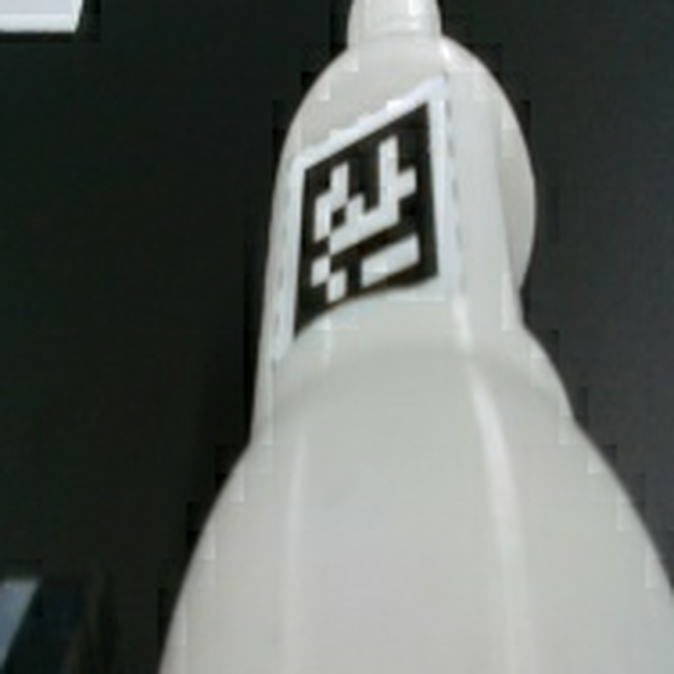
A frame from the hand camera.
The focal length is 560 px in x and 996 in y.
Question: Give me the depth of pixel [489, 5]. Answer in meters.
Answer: 0.152 m

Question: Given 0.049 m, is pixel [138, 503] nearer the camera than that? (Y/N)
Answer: N

